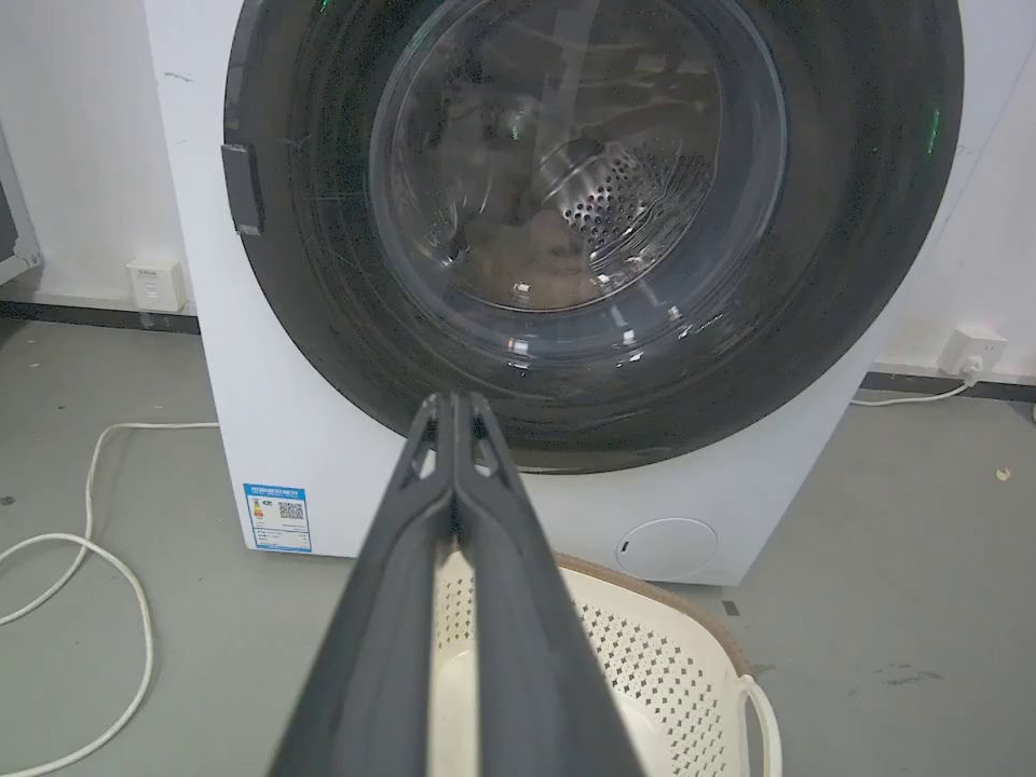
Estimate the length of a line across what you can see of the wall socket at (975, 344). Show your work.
Actual span ≈ 10.9 cm
Endpoints: (960, 375), (984, 327)
Apparent span = √((984 - 960)² + (375 - 327)²) = 54 px
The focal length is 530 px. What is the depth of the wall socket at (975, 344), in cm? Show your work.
Depth = focal length × actual span / apparent span = 530 × 10.9 / 54 = 107.0 cm
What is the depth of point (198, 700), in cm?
52.7
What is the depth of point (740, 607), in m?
0.67
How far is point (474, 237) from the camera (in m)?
0.47
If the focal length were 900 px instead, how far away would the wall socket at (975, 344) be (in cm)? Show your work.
Depth = focal length × actual span / apparent span = 900 × 10.9 / 54 = 181.7 cm
